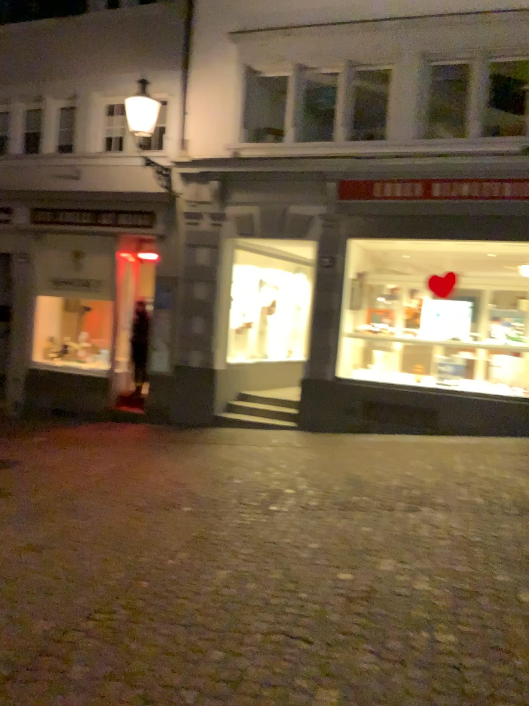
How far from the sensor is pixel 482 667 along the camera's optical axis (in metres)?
2.38

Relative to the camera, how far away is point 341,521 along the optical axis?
4.34m

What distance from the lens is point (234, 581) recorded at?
3.31m

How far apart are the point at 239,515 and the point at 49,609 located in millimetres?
1677

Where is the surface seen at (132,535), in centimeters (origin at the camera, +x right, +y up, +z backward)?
(-92, -133, -413)

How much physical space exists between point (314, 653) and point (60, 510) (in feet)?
9.17

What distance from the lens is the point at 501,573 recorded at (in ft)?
11.1

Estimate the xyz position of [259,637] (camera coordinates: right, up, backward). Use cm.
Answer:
(-2, -133, -269)

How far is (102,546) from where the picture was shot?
156 inches

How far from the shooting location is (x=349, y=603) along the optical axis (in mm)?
3010

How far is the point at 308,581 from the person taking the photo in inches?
130

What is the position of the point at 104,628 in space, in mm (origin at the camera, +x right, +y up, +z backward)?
(-757, -1351, -2811)

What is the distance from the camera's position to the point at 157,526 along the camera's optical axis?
4.27 metres

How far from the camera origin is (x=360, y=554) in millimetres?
3721
